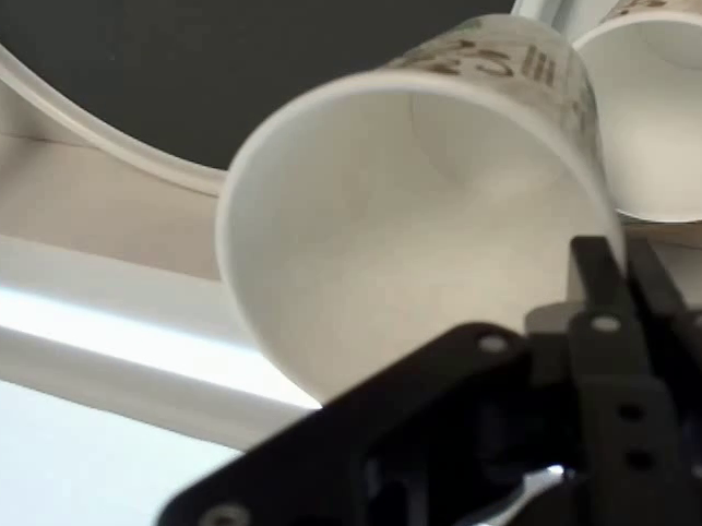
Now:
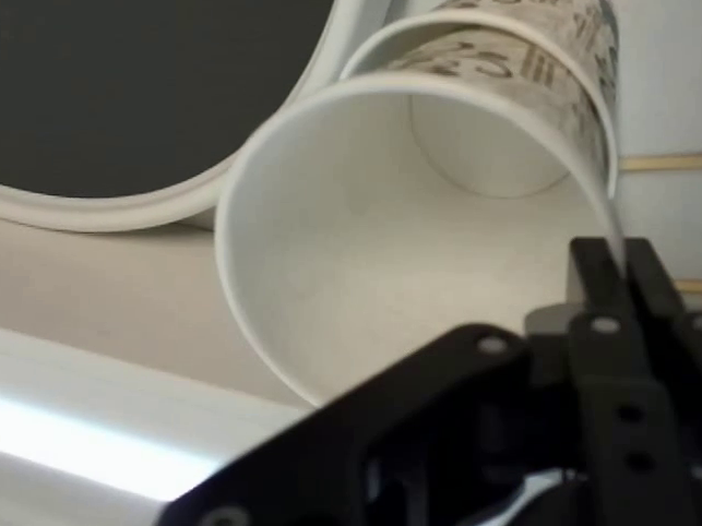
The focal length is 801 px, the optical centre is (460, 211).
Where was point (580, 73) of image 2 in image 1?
out of view
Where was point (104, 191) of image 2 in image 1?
hidden
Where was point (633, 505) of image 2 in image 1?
on the gripper
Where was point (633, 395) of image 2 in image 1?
on the gripper
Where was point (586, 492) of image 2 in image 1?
on the gripper
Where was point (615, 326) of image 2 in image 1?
on the gripper
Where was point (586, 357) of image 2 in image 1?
on the gripper
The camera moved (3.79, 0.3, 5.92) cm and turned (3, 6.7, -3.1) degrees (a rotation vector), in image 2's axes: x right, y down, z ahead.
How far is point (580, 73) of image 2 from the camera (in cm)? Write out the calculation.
Match in image 1: out of view, so can't triangulate
Depth ~ 21.4 cm
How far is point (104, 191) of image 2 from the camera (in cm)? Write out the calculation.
Match in image 1: hidden, so can't triangulate
Depth ~ 42.1 cm
